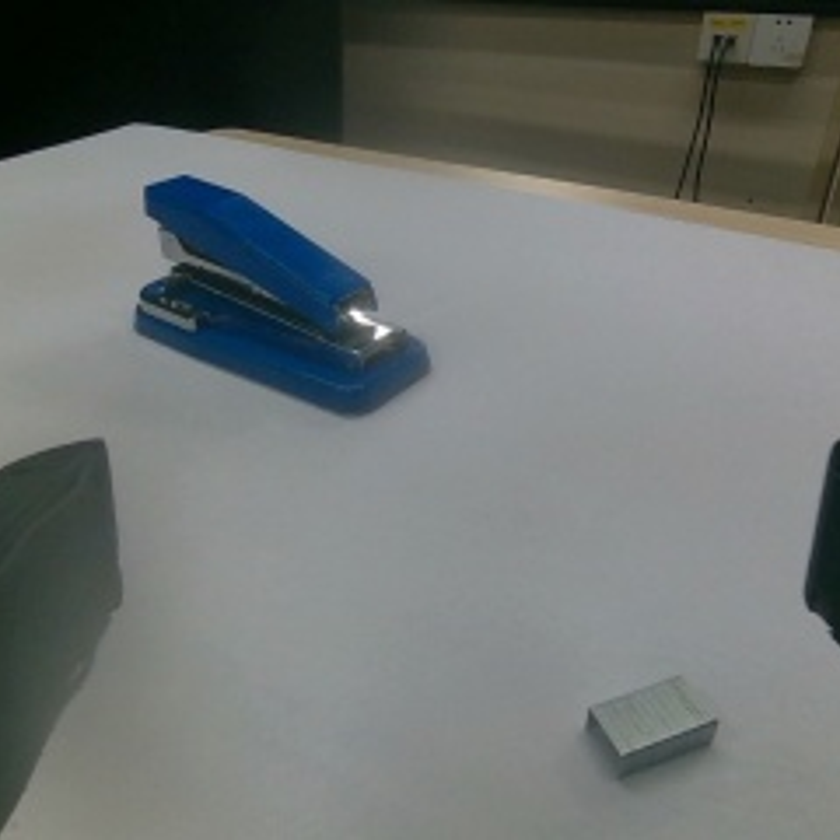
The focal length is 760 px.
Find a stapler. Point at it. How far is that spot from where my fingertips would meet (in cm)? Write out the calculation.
Where the fingertips would meet: pixel (451, 463), depth ≈ 11.2 cm
Stapler: pixel (260, 306), depth ≈ 29.9 cm
Forward = object depth − fingertip depth = 29.9 − 11.2 = 18.7 cm
Right of the fingertips ≈ -6.0 cm
Down from the fingertips ≈ -5.1 cm
Straight-line distance = √(forward² + right² + down²) = √(18.7² + (-6.0)² + (-5.1)²) = 20.3 cm
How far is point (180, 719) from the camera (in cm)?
17.2
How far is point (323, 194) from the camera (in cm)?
48.9
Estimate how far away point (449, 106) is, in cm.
160.9
